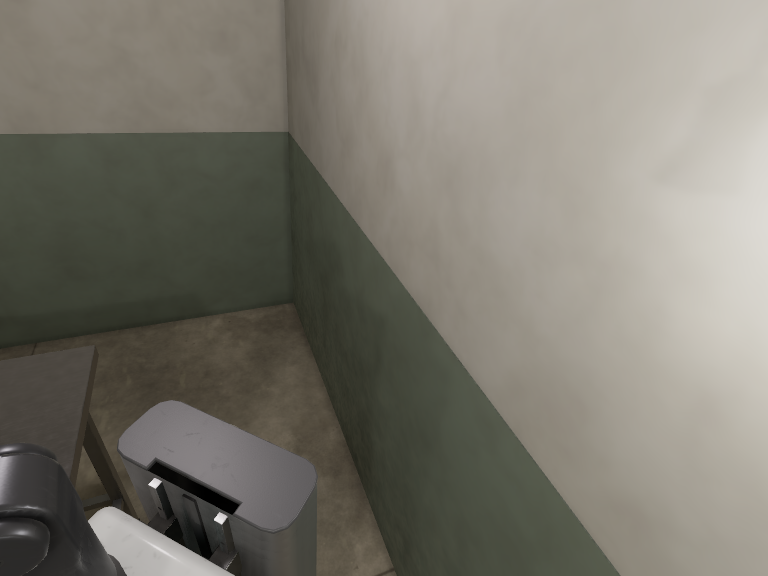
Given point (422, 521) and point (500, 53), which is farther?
point (422, 521)

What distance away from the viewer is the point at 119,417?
1951 millimetres

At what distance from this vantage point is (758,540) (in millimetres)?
412

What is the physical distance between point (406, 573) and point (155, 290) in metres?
1.91

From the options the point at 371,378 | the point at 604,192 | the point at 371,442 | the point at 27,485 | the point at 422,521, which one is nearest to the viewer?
the point at 27,485

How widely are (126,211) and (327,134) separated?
120.8 cm

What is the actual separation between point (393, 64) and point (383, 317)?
67.6cm

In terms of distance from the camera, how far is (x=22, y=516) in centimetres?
23.4

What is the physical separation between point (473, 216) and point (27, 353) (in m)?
2.54

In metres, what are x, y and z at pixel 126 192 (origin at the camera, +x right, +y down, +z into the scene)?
(-1.244, -0.461, 2.030)

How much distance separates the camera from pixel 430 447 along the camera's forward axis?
1090 mm

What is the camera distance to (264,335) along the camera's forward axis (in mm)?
2498

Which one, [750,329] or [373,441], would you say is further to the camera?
[373,441]

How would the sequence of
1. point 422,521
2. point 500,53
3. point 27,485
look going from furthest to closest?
1. point 422,521
2. point 500,53
3. point 27,485

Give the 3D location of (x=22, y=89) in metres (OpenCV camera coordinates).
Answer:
(-1.445, -0.793, 1.680)

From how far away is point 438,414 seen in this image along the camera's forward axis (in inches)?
40.12

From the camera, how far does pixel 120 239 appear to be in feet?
7.03

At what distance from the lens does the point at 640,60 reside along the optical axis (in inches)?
17.71

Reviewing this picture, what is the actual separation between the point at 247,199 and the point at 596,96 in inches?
80.58

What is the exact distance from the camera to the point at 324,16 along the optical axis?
4.527 feet

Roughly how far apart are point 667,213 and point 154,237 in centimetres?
231.7

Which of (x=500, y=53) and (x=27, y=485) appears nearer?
(x=27, y=485)

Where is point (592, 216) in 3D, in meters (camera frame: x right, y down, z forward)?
(0.265, -0.091, 0.534)
